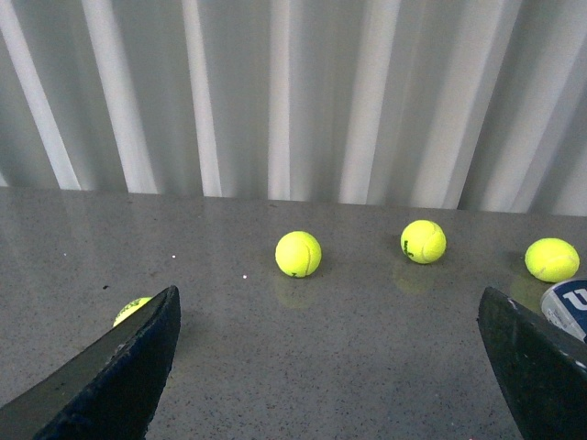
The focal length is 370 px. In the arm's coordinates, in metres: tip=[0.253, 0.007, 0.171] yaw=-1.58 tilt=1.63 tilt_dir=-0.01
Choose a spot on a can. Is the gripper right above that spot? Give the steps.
Can: at (563, 302)
Where the gripper would land: below the image
Error right in the image ≈ 0.266 m
Error up in the image ≈ 0.209 m
Image right, in the arm's axes = (cos(yaw), sin(yaw)) = (cos(-1.58), sin(-1.58)) = (-0.009, -1.000)
Image up, in the arm's axes = (-sin(yaw), cos(yaw)) = (1.000, -0.009)
Move = error right × image right + error up × image up = 0.266 × (-0.009, -1.000) + 0.209 × (1.000, -0.009) = (0.207, -0.268) m
New position = tip + move = (0.253, 0.007) + (0.207, -0.268) = (0.460, -0.261) m
Distance to move = √(0.207² + (-0.268)²) = 0.339 m
Lined up (within 0.02 m)? 0.339 ≥ 0.02, so no
